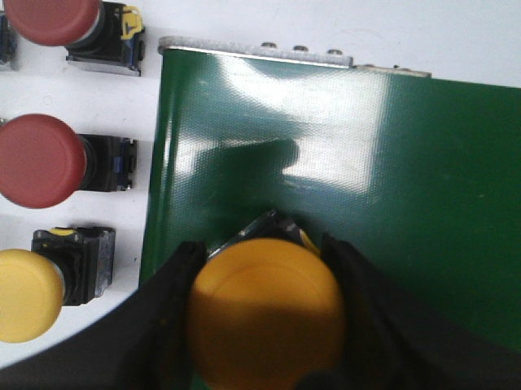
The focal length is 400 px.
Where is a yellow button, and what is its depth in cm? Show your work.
Location: (268, 312)
Endpoints: (188, 314), (343, 314)
Apparent span = 343 - 188 = 155 px
Actual span ≈ 3.8 cm
Depth = focal length · actual span / apparent span = 400 · 3.8 / 155 = 9.8 cm
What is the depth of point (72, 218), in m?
0.23
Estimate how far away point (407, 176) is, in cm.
16.4
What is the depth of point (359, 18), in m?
0.23
